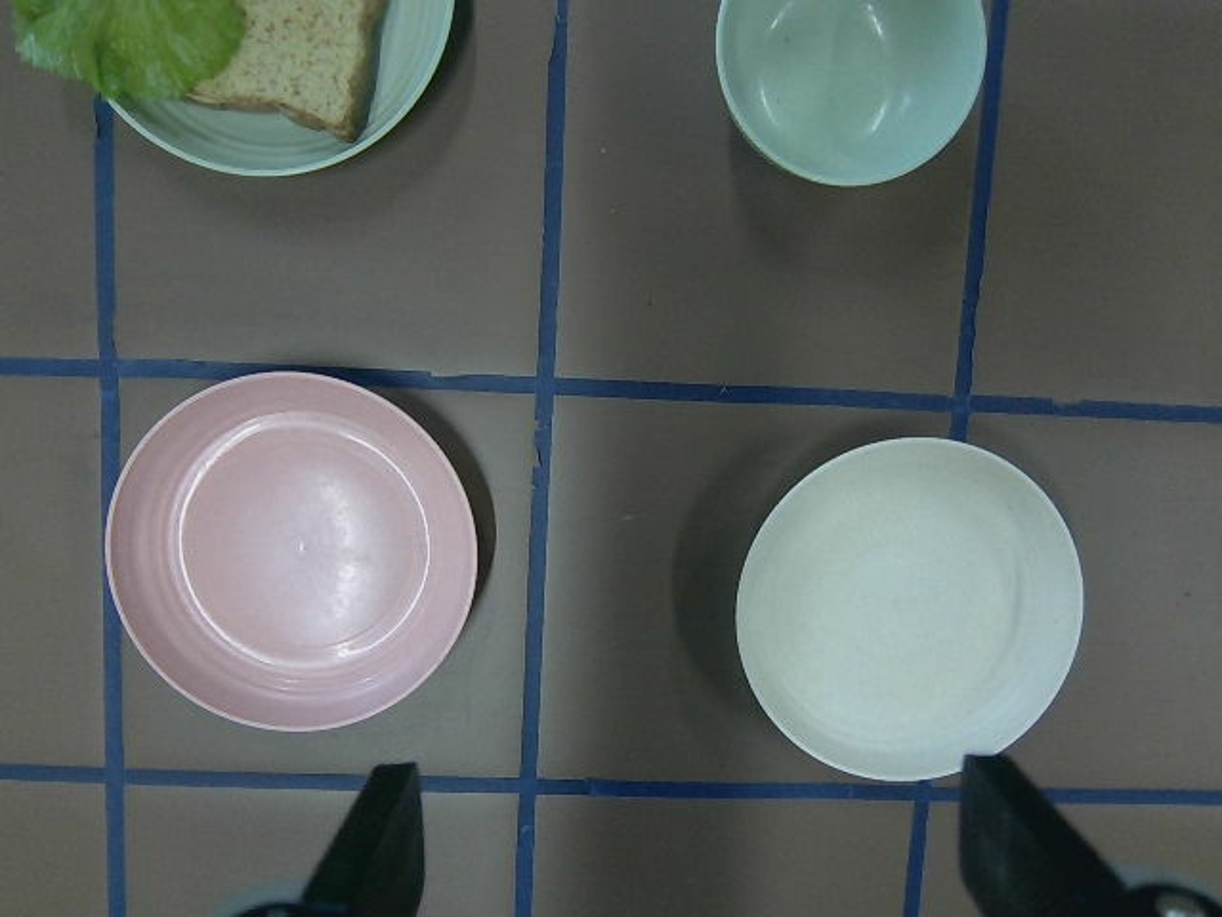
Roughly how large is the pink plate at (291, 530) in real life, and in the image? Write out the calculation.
Real size ≈ 20.2 cm
Edges: (161, 421), (421, 681)
Size in pixels = sqrt((421 - 161)^2 + (681 - 421)^2) = 368 px
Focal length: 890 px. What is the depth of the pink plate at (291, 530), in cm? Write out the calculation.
Distance from the camera = focal length * real size / size in pixels = 890 * 20.2 / 368 = 48.9 cm
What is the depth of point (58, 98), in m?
0.476
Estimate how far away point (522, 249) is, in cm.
49.7
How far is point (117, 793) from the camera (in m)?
0.523
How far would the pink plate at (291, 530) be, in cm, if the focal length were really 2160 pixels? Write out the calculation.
Distance from the camera = focal length * real size / size in pixels = 2160 * 20.2 / 368 = 118.6 cm
